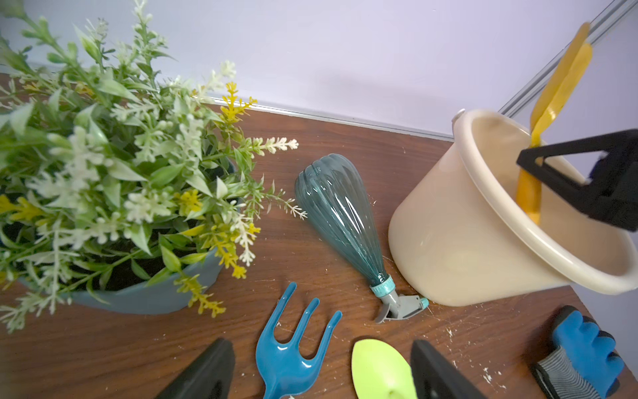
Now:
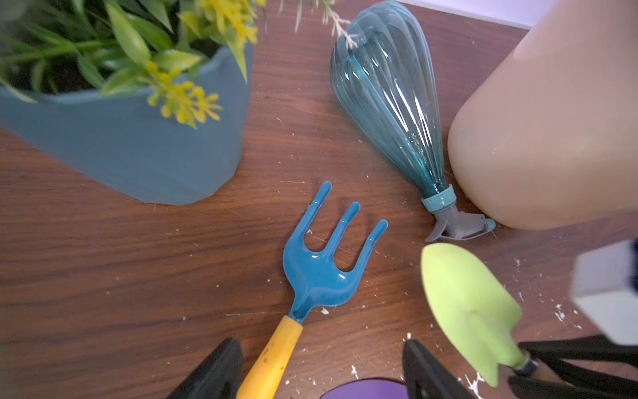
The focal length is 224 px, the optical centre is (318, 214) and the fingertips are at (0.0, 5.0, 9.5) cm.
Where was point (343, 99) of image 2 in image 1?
[305, 211]
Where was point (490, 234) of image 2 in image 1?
[427, 310]
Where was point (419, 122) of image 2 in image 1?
[361, 232]
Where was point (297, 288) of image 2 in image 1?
[267, 380]
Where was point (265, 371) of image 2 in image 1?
out of view
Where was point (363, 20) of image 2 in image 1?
[315, 165]
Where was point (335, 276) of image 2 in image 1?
[299, 364]
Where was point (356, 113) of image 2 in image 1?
[314, 223]
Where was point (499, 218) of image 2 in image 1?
[431, 297]
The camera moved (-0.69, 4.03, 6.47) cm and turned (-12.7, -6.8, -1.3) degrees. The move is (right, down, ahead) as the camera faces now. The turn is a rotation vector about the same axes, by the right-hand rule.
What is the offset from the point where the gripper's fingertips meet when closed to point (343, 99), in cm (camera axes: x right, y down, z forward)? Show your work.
Match in image 1: (305, 211)
Lens distortion: small, but non-square pixels can throw off triangulation
Depth by eye ≈ 22.7 cm
Right of the camera ≈ 2.5 cm
Down from the camera ≈ -10.9 cm
From the fingertips = (right, down, depth) − fingertips = (2.5, -10.9, 22.7) − (0.0, 5.0, 9.5) = (2.5, -15.9, 13.2) cm
If I closed now, would that point be between the fingertips? no
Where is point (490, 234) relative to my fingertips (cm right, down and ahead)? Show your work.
Match in image 1: (427, 310)
Lens distortion: small
With the camera's turn undone = (427, 310) rotated by (12.7, 6.8, 1.3) degrees = (451, 262)
Disparity in x = 451 − 490 = -39 px
Pixels from centre = 451 − 318 = 133 px
Depth = (focal length × move right − pixels from centre × move ahead) ÷ disparity = (224 × (-0.69) − 133 × 6.47) ÷ (-39) = (-154.56 − 860.51) ÷ (-39) = -1015.07 ÷ (-39) = 26.0 cm
Right of the camera ≈ 20.0 cm
Down from the camera ≈ 2.2 cm
From the fingertips = (right, down, depth) − fingertips = (20.0, 2.2, 26.0) − (0.0, 5.0, 9.5) = (20.0, -2.8, 16.5) cm
If I closed now, would that point be between the fingertips? no
